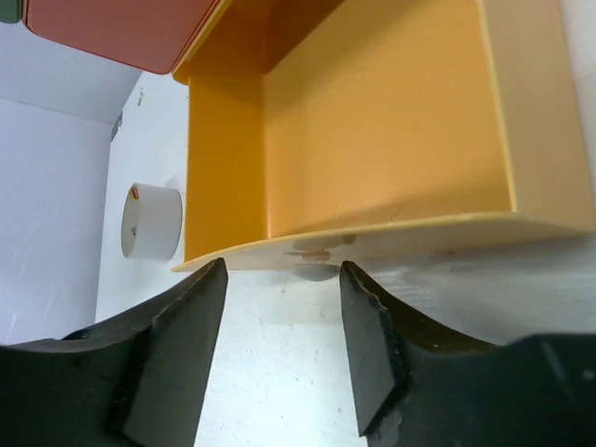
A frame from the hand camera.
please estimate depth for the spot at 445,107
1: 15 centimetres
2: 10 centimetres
1
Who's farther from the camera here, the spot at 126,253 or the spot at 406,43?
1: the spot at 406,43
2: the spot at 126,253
2
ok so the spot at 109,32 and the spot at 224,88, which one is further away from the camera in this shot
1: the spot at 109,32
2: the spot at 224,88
2
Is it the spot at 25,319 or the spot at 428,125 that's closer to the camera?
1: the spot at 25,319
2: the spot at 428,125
2
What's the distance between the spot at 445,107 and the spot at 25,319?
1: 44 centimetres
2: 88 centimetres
2
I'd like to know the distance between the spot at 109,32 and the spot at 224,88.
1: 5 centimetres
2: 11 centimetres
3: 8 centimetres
3
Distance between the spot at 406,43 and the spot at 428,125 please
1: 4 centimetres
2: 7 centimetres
1
